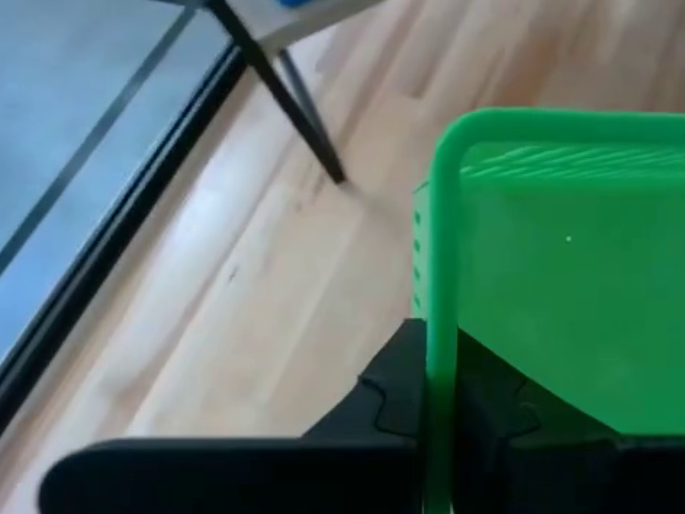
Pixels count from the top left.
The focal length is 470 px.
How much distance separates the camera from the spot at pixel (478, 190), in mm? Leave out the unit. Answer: 148
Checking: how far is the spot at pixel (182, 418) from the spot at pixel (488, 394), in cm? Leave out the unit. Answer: 32.1
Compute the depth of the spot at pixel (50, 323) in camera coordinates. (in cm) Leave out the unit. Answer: 39.4
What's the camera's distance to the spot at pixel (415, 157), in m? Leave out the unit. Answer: 0.377
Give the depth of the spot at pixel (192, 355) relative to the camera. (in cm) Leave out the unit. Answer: 36.2
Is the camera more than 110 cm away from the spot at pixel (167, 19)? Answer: yes
